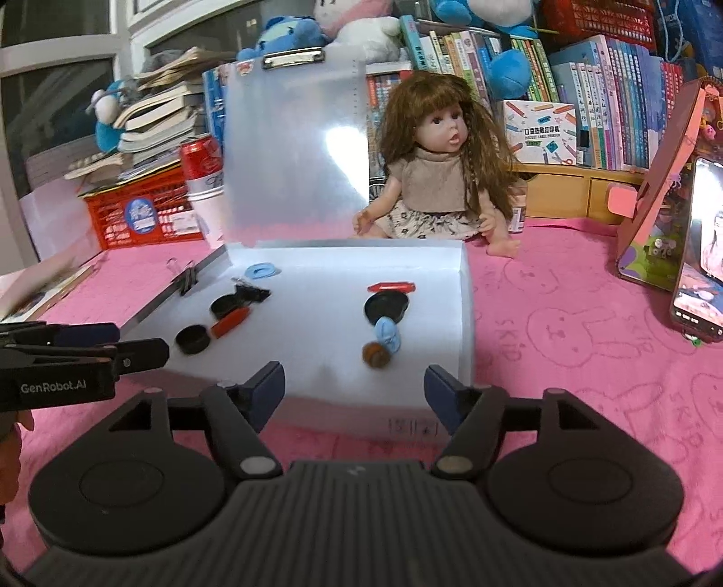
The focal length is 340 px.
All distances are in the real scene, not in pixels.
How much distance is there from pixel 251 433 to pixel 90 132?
0.911m

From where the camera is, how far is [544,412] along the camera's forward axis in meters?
0.072

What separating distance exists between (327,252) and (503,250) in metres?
0.204

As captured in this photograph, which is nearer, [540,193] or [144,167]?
[540,193]

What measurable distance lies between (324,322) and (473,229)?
23.4 centimetres

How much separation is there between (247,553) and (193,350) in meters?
0.269

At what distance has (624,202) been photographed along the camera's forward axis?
0.947 ft

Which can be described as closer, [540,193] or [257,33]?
[540,193]

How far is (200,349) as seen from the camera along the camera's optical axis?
10.72 inches

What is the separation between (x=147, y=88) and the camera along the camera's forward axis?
50.4 cm

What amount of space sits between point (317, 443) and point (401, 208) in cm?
34.1

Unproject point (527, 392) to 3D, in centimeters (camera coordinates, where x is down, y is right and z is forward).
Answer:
(7.0, 11.4, 19.9)

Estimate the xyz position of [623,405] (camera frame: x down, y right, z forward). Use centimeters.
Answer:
(8.1, 18.2, 16.7)

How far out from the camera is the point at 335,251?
1.243ft

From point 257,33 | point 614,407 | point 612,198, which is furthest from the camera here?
point 257,33

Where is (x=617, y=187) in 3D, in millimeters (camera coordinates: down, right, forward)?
(-116, 298, 289)

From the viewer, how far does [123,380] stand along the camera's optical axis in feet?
0.793

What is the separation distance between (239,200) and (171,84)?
269mm

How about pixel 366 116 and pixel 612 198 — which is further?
pixel 366 116

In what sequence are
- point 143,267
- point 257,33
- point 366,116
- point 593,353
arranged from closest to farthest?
point 593,353, point 366,116, point 143,267, point 257,33

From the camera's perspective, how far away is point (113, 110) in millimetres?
485

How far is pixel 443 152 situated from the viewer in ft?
1.240

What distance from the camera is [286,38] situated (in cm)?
44.0
